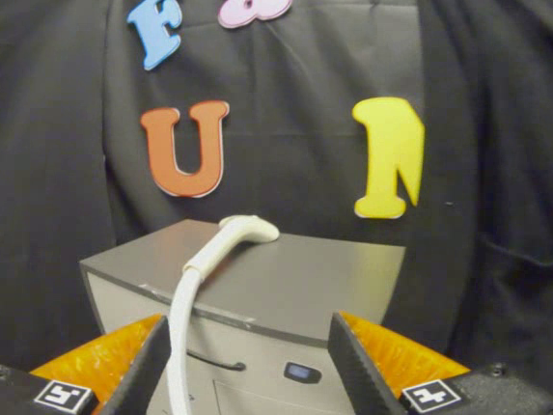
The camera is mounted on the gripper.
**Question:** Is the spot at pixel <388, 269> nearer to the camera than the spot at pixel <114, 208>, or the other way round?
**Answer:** the spot at pixel <388, 269>

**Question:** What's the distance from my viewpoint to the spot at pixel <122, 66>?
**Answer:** about 819mm

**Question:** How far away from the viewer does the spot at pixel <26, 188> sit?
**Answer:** about 682mm

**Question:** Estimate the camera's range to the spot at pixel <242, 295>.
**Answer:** about 336mm

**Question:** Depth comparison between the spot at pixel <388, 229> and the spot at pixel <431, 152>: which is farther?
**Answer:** the spot at pixel <388, 229>

